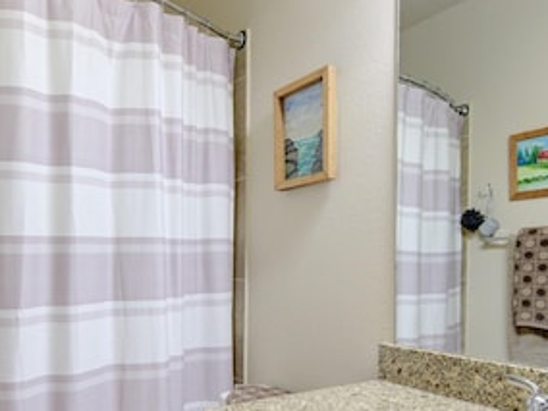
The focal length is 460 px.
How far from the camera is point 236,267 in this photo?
1799mm

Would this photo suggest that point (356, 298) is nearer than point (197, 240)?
Yes

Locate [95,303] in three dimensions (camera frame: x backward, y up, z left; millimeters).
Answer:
(-1334, -306, 551)

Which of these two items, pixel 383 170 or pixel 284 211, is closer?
pixel 383 170

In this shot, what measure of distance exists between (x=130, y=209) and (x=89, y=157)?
0.20m

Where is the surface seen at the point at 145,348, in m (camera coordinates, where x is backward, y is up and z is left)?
(-1.40, -0.47, 0.42)

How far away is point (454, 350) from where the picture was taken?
1100 mm

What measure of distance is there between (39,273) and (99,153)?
0.41m

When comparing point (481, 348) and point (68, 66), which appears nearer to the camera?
point (481, 348)

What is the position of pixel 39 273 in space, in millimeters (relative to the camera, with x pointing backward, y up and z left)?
(-1258, -200, 683)

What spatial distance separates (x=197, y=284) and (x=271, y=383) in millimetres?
439

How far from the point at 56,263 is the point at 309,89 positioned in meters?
0.94

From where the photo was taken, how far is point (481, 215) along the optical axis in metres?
1.13

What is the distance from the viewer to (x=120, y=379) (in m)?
1.37

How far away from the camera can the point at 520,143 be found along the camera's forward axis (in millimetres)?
1084

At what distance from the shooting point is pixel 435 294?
1190mm

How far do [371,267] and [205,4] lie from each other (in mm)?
1418

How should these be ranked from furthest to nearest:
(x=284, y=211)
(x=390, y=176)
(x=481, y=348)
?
(x=284, y=211)
(x=390, y=176)
(x=481, y=348)

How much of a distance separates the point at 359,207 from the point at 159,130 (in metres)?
0.69

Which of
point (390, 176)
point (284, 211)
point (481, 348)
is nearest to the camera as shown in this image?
point (481, 348)

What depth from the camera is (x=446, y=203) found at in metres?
1.20

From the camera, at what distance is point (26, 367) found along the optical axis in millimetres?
1184

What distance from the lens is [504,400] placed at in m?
0.98
